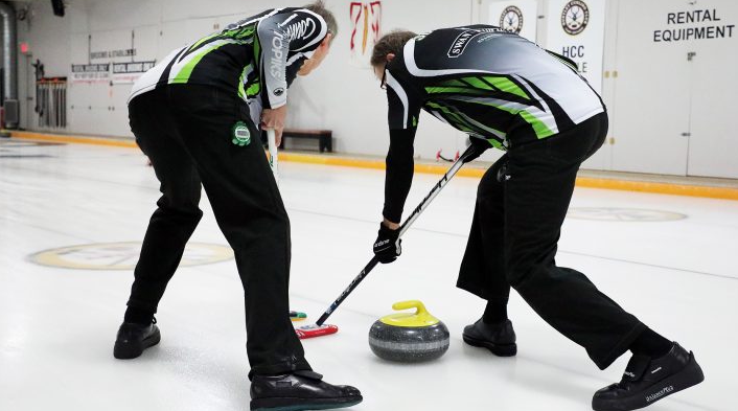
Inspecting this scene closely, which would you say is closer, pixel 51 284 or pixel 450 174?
pixel 450 174

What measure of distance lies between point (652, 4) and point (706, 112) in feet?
4.56

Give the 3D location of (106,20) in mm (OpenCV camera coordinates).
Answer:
(-5947, -4186, 18796)

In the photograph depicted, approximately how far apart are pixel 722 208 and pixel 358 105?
6.91 metres

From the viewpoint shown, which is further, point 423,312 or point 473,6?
point 473,6

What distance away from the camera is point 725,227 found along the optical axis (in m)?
5.92

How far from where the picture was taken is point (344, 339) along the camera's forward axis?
2903 mm

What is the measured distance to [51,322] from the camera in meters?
3.06

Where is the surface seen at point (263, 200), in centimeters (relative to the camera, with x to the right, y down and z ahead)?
(-28, -1, 219)

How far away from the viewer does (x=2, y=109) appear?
65.3ft

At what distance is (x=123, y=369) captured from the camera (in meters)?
2.52

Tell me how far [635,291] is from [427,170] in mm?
6879

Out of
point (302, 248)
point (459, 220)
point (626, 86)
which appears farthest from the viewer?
point (626, 86)

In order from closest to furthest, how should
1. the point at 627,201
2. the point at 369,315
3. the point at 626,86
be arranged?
the point at 369,315, the point at 627,201, the point at 626,86

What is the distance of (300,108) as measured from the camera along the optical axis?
552 inches

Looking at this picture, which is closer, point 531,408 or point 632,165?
point 531,408

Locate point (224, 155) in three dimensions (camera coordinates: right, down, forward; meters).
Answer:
(-0.38, -0.13, 2.18)

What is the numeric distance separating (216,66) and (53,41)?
20304 mm

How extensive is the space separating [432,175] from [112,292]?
708 centimetres

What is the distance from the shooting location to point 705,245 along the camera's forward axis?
16.6 ft

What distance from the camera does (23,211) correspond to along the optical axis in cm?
616

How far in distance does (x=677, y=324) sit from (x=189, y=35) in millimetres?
14194

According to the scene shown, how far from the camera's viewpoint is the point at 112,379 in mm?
2422
